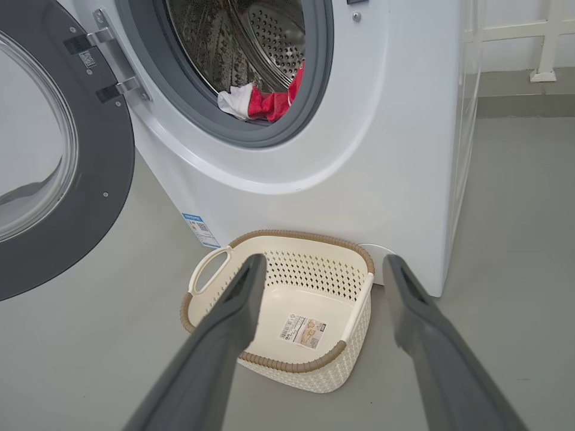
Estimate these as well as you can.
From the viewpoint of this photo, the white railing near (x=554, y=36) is 70.7 cm away.
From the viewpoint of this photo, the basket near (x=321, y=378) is 34.6 cm away.
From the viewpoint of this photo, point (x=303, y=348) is 47.9 cm away.
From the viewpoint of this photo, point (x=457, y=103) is 26.7 cm away.
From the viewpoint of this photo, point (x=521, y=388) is 34.9 cm away.
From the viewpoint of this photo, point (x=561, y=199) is 54.7 cm away.
